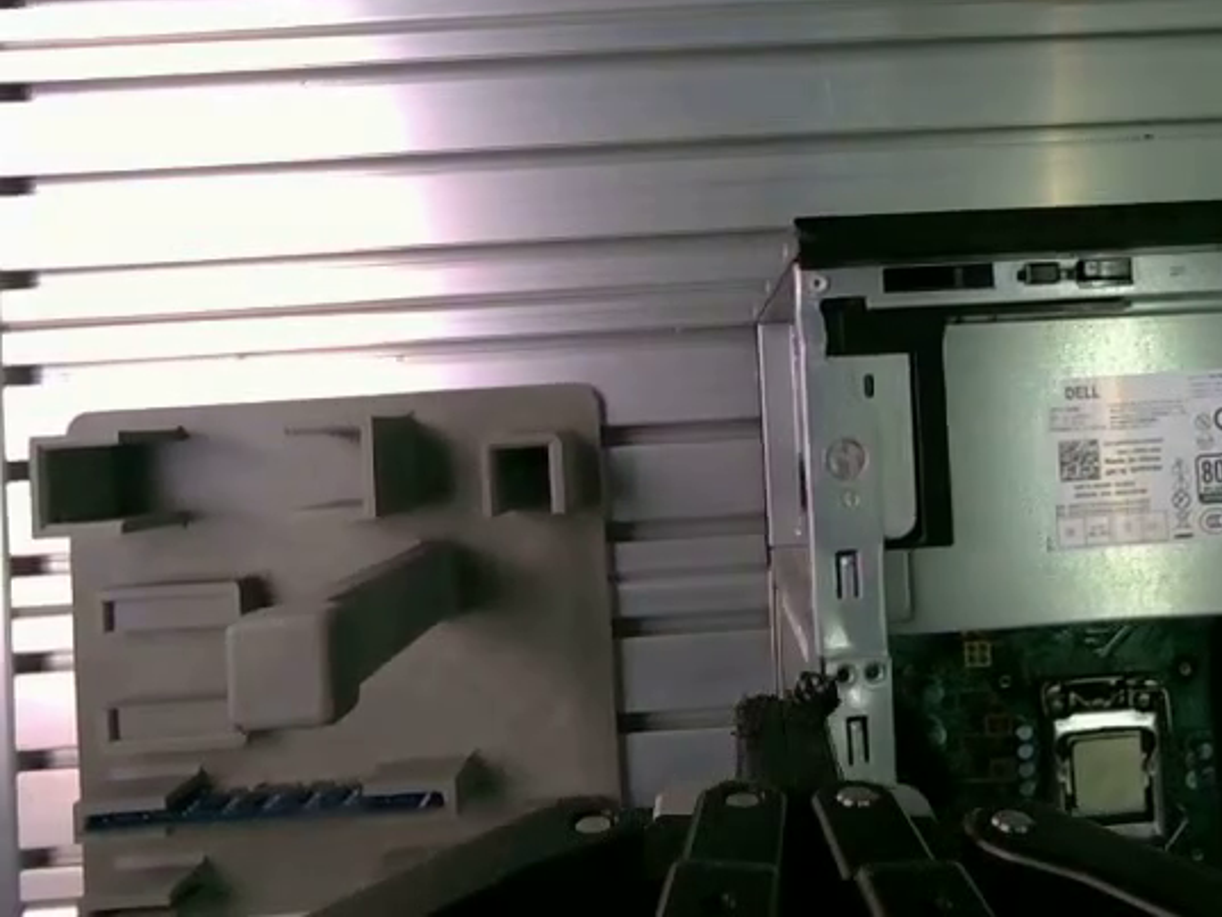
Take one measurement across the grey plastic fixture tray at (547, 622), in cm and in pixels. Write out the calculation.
Real span ≈ 22.0 cm
Opposite edges: (76, 681), (613, 631)
Apparent span = sqrt((613 - 76)^2 + (681 - 631)^2) = 539 px
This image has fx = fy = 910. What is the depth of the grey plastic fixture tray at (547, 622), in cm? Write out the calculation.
Depth = focal length * real span / apparent span = 910 * 22.0 / 539 = 37.1 cm
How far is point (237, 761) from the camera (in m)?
0.363
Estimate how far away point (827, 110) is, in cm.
38.2
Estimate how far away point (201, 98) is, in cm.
37.8
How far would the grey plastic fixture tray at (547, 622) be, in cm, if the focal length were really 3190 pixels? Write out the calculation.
Depth = focal length * real span / apparent span = 3190 * 22.0 / 539 = 130.2 cm
